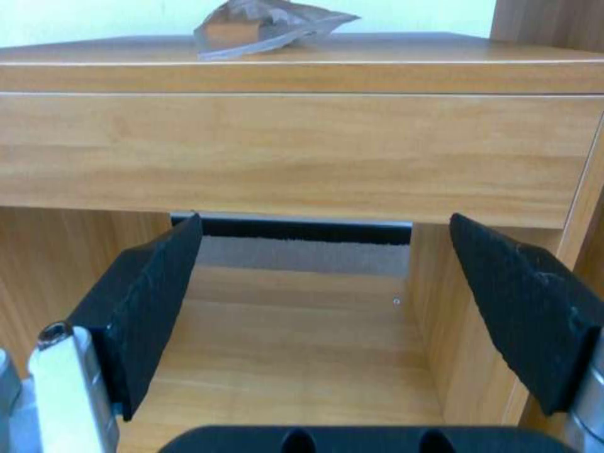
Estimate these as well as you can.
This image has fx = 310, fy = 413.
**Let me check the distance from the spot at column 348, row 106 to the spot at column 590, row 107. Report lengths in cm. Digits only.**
16.7

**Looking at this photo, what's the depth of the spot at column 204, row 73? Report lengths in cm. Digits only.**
23.1

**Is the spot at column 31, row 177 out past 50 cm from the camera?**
No.

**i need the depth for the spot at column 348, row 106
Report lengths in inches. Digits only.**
9.0

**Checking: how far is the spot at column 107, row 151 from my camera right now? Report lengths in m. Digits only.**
0.263

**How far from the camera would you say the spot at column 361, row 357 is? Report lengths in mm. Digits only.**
568

